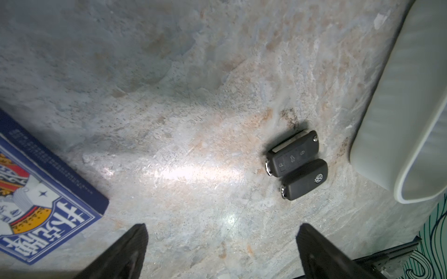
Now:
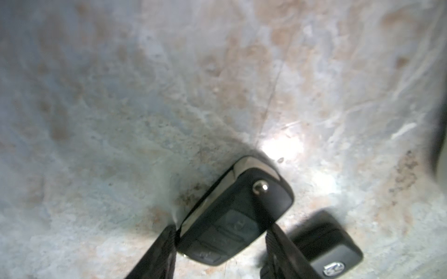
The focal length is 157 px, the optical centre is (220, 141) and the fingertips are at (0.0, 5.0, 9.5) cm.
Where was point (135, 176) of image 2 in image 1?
[277, 87]
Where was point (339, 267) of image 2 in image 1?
[321, 176]
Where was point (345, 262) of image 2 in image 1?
[323, 174]
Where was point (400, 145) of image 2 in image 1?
[346, 133]
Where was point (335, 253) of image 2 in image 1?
[321, 169]
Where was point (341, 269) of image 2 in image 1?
[320, 179]
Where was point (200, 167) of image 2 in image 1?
[298, 100]
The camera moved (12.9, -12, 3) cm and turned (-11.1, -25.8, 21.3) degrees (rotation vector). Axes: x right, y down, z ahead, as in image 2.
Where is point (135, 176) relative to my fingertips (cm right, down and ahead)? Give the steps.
Same point in image 1: (277, 87)
Lens distortion: small
Corrected for the turn = (277, 87) rotated by (11.1, 25.8, -21.3) degrees = (348, -17)
Parallax in x = 348 - 135 = 213 px
Pixels from centre = 348 - 220 = 128 px
Depth = (focal length × move right - pixels from centre × move ahead) / parallax = (157 × 12.9 - 128 × 3) / 213 = (2025.3 - 384) / 213 = 1641.3 / 213 = 7.7 cm
Right of the camera = (x - centre x) × depth / focal length = (135 - 220) × 7.7 / 157 = -4.2 cm
Down from the camera = (y - centre y) × depth / focal length = (176 - 141) × 7.7 / 157 = 1.7 cm
Offset = (right, down, depth) - fingertips = (-4.2, 1.7, 7.7) - (0.0, 5.0, 9.5) = (-4.2, -3.3, -1.8) cm
Between the fingers? no
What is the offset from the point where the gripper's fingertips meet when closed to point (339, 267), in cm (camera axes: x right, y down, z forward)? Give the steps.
Same point in image 1: (321, 176)
Lens distortion: small
Corrected for the turn = (321, 176) rotated by (11.1, 25.8, -21.3) degrees = (480, 75)
Parallax in y = 75 - 267 = -192 px
Pixels from centre = 75 - 141 = -66 px
Depth = (focal length × move down - pixels from centre × move ahead) / parallax = (157 × (-12) - (-66) × 3) / (-192) = (-1884 - (-198)) / (-192) = -1686 / (-192) = 8.8 cm
Right of the camera ≈ 6.7 cm
Down from the camera ≈ 6.6 cm
Offset = (right, down, depth) - fingertips = (6.7, 6.6, 8.8) - (0.0, 5.0, 9.5) = (6.7, 1.6, -0.7) cm
Between the fingers? no
